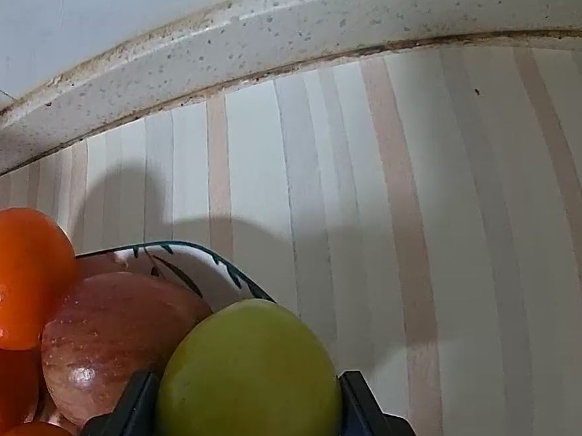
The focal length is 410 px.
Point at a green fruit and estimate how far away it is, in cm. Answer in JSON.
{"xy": [250, 397], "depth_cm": 9.5}
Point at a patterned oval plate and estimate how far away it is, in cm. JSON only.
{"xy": [191, 265], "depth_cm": 16.9}
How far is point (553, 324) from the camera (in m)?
0.135
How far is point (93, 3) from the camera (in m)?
0.154
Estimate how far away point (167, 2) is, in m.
0.162
